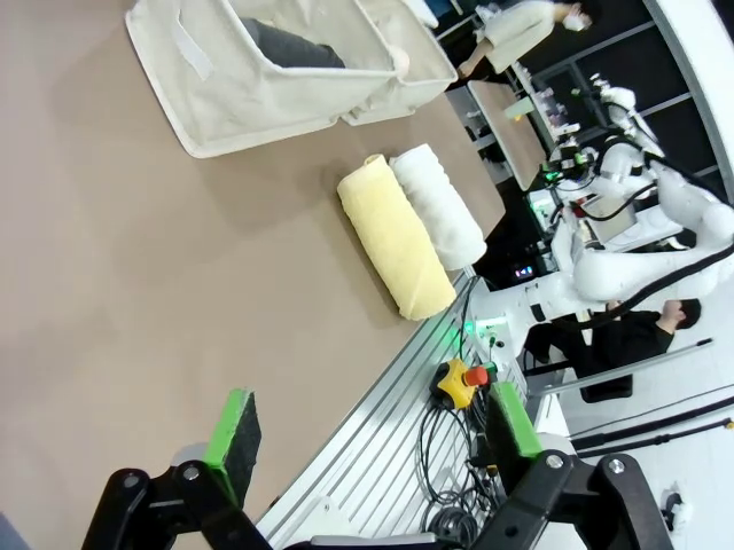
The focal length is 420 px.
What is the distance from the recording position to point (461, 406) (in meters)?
0.81

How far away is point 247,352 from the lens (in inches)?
14.54

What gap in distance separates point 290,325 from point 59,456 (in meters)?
0.26

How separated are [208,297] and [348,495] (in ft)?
1.28

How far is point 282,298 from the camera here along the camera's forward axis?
0.42 meters

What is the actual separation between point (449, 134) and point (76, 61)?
83.6cm

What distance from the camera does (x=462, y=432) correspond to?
2.818 feet

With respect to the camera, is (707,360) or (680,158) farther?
(680,158)

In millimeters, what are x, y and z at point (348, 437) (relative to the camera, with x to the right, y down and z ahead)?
(-28, 240, 613)

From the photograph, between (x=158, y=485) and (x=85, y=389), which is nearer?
(x=158, y=485)

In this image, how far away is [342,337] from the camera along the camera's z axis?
471mm

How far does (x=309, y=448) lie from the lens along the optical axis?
1.262ft

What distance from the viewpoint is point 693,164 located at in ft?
10.88

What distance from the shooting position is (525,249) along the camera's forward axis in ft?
6.65

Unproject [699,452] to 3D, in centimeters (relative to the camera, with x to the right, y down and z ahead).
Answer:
(229.0, 117.3, 202.3)

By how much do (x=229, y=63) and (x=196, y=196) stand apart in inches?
5.18

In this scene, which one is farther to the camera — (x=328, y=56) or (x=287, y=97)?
(x=328, y=56)

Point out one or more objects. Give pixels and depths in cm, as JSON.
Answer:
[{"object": "table", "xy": [116, 288], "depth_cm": 29.0}]
